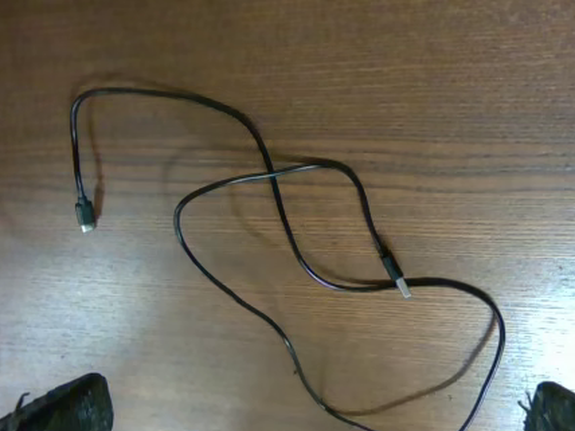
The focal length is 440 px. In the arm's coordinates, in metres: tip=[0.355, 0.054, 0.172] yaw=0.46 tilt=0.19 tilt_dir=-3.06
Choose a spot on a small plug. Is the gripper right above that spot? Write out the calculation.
Small plug: at (83, 207)
Where the gripper would land: (380, 195)
Gap right in the image ≈ -0.204 m
Gap up in the image ≈ -0.018 m
Image right, in the arm's axes = (cos(yaw), sin(yaw)) = (cos(0.46), sin(0.46)) = (0.896, 0.444)
Image up, in the arm's axes = (-sin(yaw), cos(yaw)) = (-0.444, 0.896)
Move = gap right × image right + gap up × image up = -0.204 × (0.896, 0.444) + (-0.018) × (-0.444, 0.896) = (-0.175, -0.107) m
Goal = tip + move = (0.355, 0.054) + (-0.175, -0.107) = (0.180, -0.053) m
Distance to move = √((-0.175)² + (-0.107)²) = 0.205 m
Lined up (within 0.02 m)? 0.205 ≥ 0.02, so no
